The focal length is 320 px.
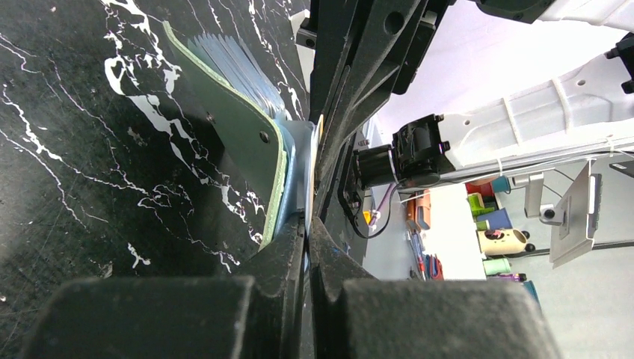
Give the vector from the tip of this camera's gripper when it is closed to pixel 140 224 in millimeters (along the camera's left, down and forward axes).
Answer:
(88, 4, 20)

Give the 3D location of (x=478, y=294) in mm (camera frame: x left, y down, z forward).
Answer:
(-17, 11, 33)

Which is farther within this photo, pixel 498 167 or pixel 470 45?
pixel 498 167

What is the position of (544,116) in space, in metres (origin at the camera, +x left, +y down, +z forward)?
(-0.276, -0.078, 0.378)

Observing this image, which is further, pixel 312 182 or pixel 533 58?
pixel 533 58

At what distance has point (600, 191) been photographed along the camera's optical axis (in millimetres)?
666

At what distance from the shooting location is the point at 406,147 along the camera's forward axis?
0.474m

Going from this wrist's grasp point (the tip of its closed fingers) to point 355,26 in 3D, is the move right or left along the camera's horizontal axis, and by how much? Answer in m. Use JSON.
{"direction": "right", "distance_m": 0.023}

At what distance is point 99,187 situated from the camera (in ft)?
0.504

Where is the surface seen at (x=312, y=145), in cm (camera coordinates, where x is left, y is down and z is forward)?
(0.0, -1.7, 14.5)

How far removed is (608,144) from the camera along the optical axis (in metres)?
0.686

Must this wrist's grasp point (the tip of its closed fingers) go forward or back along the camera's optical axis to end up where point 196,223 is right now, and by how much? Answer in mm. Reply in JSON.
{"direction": "forward", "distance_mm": 55}

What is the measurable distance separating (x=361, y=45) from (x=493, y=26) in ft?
1.982

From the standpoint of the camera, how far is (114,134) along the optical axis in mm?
166

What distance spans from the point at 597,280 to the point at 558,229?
222.7 cm

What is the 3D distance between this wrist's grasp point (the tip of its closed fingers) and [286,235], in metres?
0.038

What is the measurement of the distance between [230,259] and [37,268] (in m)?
0.115

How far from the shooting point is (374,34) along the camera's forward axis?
145mm

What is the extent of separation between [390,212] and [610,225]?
307.8 cm

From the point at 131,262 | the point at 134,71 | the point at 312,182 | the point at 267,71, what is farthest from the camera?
the point at 267,71

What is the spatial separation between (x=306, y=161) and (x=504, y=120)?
1.187 ft

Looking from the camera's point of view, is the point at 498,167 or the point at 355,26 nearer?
the point at 355,26

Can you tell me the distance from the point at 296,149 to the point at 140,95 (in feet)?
0.353

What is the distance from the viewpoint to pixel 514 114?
15.47 inches

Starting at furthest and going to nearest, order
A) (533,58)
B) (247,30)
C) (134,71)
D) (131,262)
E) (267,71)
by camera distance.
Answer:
(533,58) > (267,71) > (247,30) > (134,71) > (131,262)

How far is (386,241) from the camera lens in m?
0.628

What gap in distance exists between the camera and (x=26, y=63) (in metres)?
0.136
